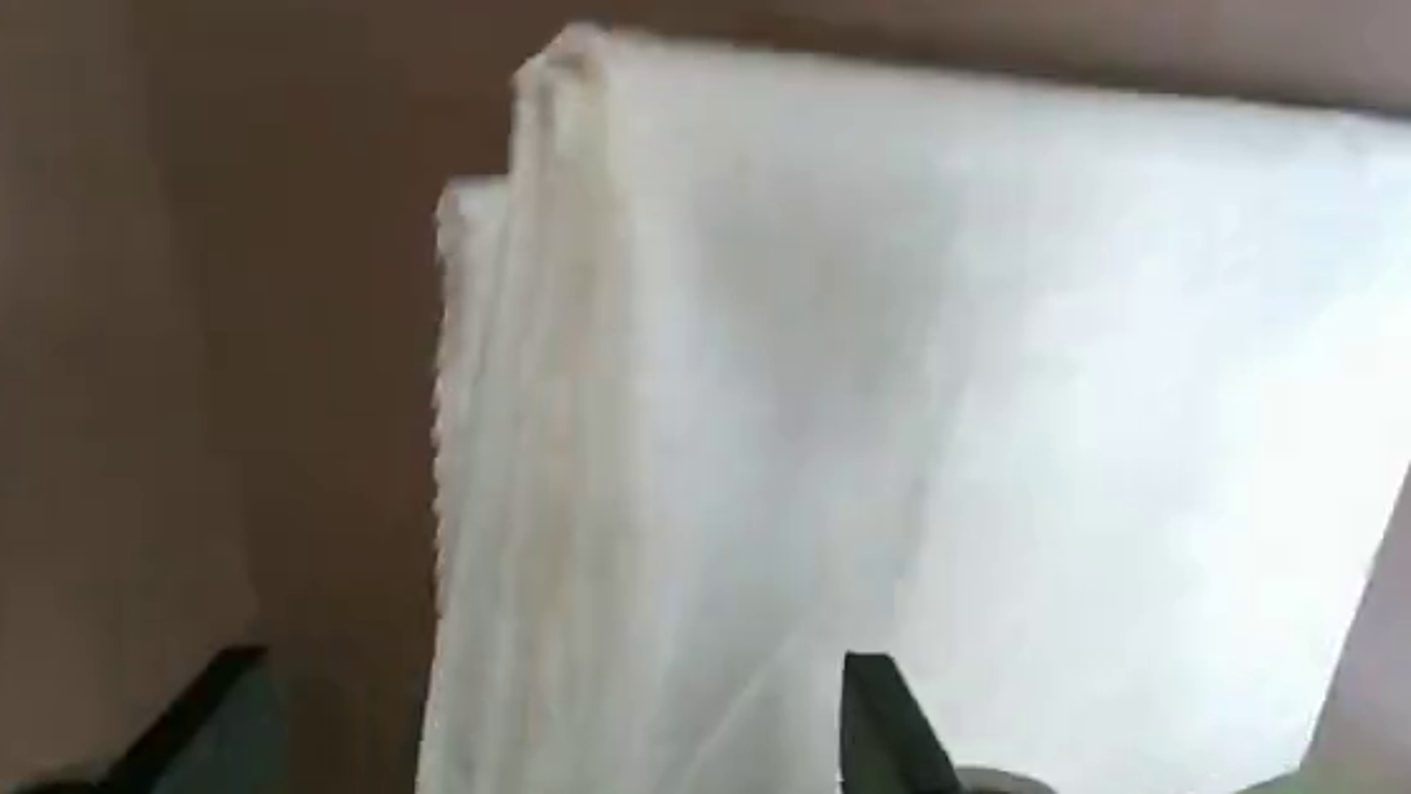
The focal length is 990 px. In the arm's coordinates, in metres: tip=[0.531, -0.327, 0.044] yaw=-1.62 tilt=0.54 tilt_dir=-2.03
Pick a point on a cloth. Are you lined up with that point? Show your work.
Cloth: pixel (815, 491)
Where the gripper would land: (483, 561)
Gap right in the image ~ 0.074 m
Gap up in the image ~ -0.001 m
Image right, in the arm's axes = (cos(yaw), sin(yaw)) = (cos(-1.62), sin(-1.62)) = (-0.049, -0.999)
Image up, in the arm's axes = (-sin(yaw), cos(yaw)) = (0.999, -0.049)
Move = gap right * image right + gap up * image up = 0.074 * (-0.049, -0.999) + (-0.001) * (0.999, -0.049) = (-0.005, -0.074) m
Target = tip + move = (0.531, -0.327) + (-0.005, -0.074) = (0.526, -0.401) m
Distance to move = sqrt((-0.005)**2 + (-0.074)**2) = 0.074 m
Lined up (within 0.02 m)? 0.074 >= 0.02, so no
